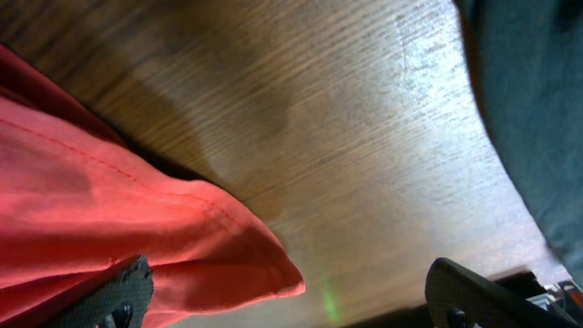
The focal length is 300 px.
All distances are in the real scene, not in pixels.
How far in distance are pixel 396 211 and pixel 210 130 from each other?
0.115 meters

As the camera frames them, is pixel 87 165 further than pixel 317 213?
No

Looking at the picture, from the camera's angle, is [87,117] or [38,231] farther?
[38,231]

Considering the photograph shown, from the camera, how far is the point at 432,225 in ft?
0.612

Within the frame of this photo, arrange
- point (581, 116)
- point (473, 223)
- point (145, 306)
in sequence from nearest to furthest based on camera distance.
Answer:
point (145, 306) < point (581, 116) < point (473, 223)

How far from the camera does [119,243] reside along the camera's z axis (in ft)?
0.471

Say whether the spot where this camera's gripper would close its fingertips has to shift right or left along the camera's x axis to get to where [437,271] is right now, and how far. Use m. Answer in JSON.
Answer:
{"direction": "right", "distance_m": 0.046}

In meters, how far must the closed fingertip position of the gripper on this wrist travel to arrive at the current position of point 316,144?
0.055

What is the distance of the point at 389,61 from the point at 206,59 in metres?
0.064

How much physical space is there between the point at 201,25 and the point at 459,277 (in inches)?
4.06

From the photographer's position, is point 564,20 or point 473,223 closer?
point 564,20

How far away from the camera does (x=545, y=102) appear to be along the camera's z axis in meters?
0.123

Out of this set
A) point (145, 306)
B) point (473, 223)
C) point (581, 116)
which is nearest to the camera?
point (145, 306)

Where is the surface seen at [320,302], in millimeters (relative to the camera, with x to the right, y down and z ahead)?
(26, 116, 246)

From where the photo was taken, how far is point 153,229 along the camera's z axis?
0.144m

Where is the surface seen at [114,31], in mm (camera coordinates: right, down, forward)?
(-52, -39, 87)

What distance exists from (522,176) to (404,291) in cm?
14.4

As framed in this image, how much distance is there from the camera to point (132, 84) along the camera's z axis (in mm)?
99

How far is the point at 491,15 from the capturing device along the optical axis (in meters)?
0.095

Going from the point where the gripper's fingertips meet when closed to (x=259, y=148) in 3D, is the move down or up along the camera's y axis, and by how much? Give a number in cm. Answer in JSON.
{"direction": "up", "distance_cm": 4.1}

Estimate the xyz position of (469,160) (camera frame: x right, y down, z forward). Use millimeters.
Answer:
(92, -1, 149)

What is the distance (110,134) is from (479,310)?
0.415 ft

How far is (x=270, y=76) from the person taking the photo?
10.4 cm

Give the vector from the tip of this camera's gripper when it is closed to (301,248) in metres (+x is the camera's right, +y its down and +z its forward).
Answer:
(0.008, 0.018, 0.089)

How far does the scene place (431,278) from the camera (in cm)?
9.4

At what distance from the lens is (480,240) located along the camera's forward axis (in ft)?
0.686
